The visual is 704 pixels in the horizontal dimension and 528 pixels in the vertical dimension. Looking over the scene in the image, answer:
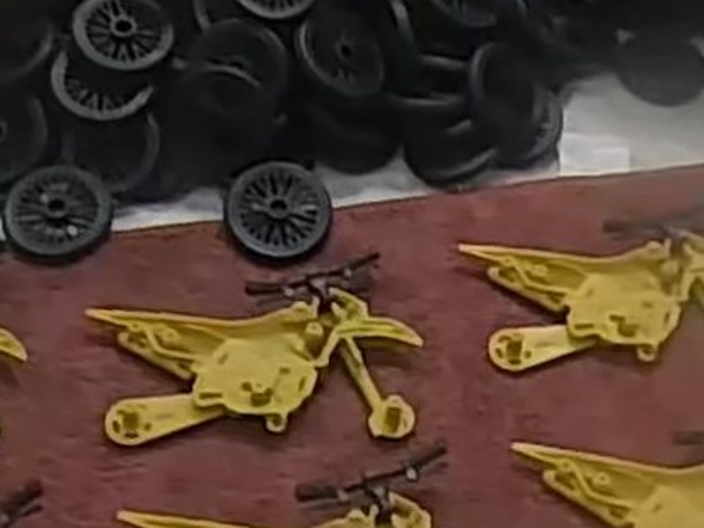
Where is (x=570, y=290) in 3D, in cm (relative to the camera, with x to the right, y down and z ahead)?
(7.8, 0.9, 44.4)

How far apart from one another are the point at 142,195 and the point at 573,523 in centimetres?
20.0

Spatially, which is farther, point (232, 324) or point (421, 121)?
point (421, 121)

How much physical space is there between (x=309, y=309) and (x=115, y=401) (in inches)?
2.81

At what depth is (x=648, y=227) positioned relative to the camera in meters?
0.459

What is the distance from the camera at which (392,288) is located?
0.443m

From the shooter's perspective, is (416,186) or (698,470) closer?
(698,470)

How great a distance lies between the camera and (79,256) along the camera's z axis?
44.9cm

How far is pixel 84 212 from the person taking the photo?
0.457 metres

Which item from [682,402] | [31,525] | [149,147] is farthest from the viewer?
[149,147]

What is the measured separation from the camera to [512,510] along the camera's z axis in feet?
1.299

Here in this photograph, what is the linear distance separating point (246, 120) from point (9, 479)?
15.4cm

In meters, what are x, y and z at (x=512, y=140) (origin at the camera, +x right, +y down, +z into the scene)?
(0.062, -0.048, 0.487)

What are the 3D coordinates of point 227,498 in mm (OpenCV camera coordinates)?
(-39, 74, 395)

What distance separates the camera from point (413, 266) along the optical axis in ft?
1.477

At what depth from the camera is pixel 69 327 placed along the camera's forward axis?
1.409 feet

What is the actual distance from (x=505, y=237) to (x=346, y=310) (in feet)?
0.234

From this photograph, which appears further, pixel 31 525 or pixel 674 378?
pixel 674 378

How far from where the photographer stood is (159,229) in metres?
0.462

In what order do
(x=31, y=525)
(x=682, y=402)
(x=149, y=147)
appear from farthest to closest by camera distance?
(x=149, y=147) > (x=682, y=402) > (x=31, y=525)

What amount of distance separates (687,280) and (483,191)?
0.283 feet

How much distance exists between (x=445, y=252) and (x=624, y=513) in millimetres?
117

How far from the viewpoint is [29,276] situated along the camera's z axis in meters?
0.439
